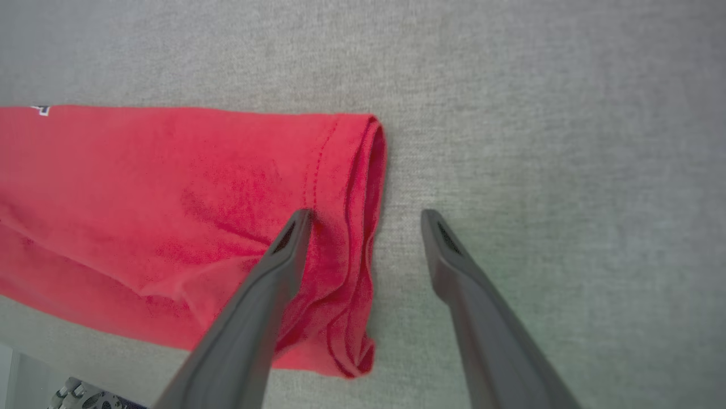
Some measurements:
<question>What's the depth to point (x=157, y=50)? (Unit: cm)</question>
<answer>Estimated at 16.2 cm.</answer>
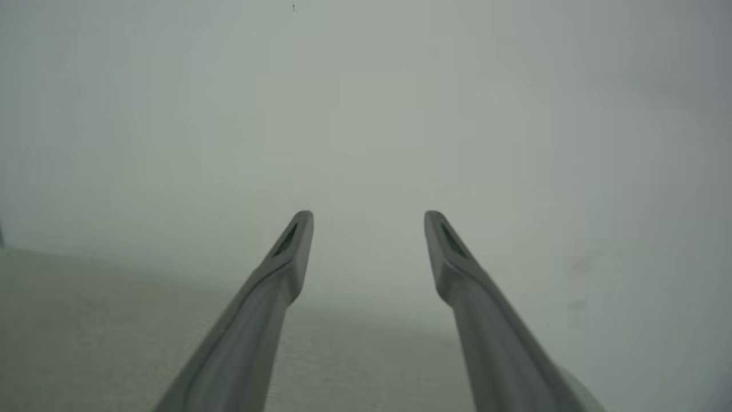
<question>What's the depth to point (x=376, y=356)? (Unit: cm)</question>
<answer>Estimated at 40.0 cm.</answer>
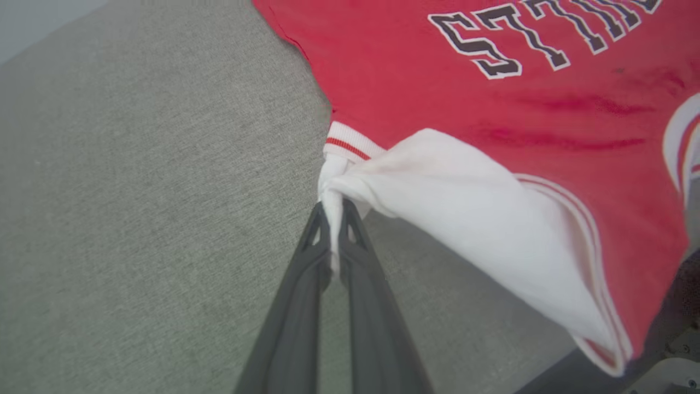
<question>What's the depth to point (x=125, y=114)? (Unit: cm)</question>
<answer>Estimated at 18.6 cm.</answer>
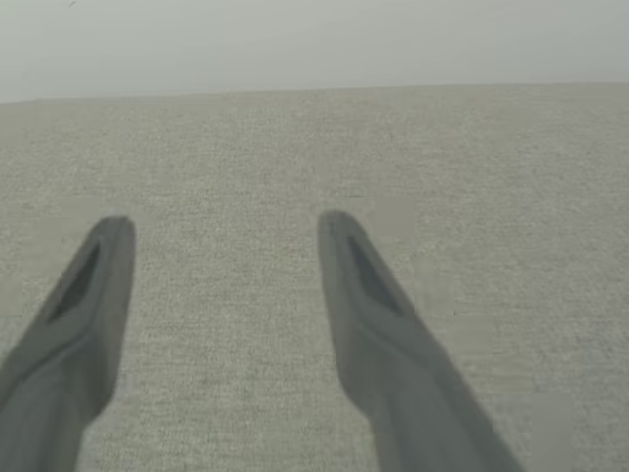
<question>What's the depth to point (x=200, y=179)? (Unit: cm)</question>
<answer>Estimated at 35.9 cm.</answer>
